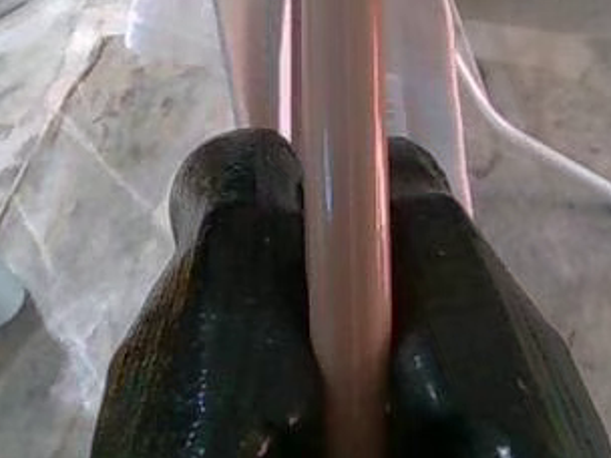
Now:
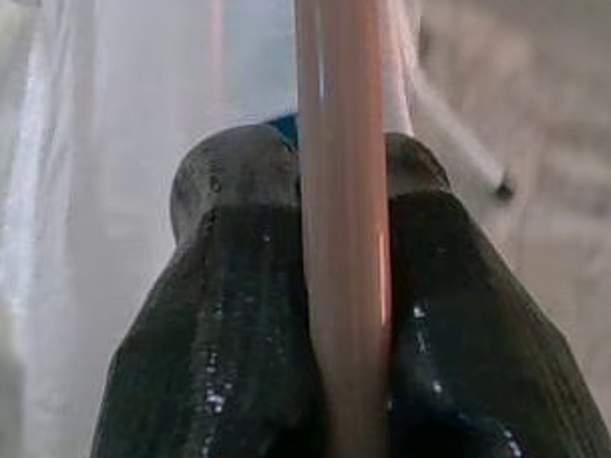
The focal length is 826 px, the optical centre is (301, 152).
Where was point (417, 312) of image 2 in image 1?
on the gripper
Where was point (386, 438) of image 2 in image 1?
on the gripper
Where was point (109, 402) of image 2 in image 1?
on the gripper
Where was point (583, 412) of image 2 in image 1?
on the gripper
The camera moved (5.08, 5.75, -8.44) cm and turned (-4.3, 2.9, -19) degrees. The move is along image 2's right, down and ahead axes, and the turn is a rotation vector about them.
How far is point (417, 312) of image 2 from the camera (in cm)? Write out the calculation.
Match in image 1: it moves with the camera, so can't triangulate
Depth ≈ 6.1 cm
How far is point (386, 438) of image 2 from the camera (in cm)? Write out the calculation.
Match in image 1: it moves with the camera, so can't triangulate
Depth ≈ 6.1 cm
